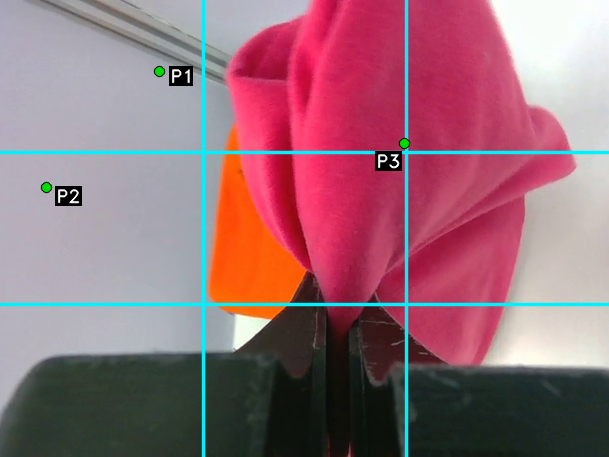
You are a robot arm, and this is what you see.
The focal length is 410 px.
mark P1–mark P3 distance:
49.3 centimetres
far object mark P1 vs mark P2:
mark P1
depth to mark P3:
10.8 centimetres
